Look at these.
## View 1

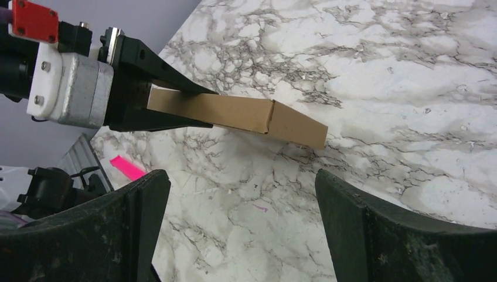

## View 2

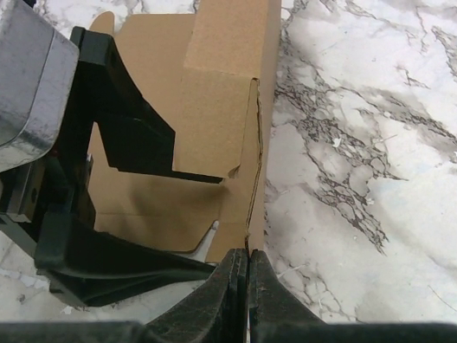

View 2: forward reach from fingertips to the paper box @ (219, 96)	2.0 inches
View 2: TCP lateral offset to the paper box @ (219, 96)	left: 0.5 inches
